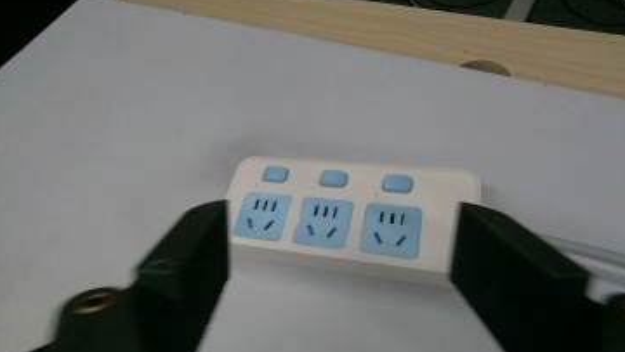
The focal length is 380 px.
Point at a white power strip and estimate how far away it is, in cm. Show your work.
Position in the image: (335, 215)
Opposite edges: (344, 270), (358, 164)
Apparent size = √((358 - 344)² + (270 - 164)²) = 107 px
Actual size ≈ 7.1 cm
Depth = focal length × actual size / apparent size = 380 × 7.1 / 107 = 25.2 cm
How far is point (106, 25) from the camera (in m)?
0.487
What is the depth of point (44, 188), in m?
0.358
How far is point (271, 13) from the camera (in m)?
0.449
